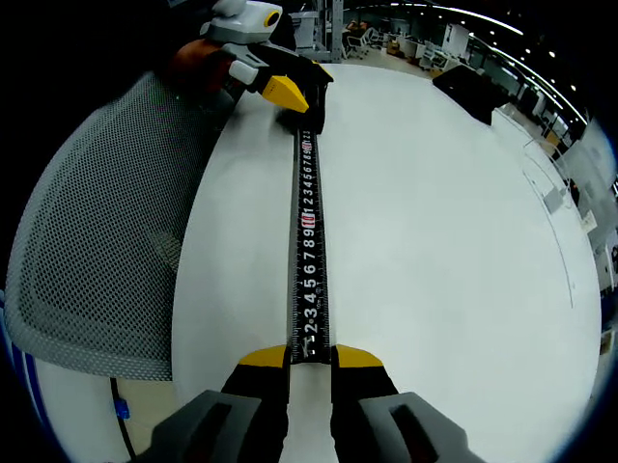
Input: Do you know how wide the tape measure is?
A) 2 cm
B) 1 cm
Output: A
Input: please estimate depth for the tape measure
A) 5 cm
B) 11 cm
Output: B
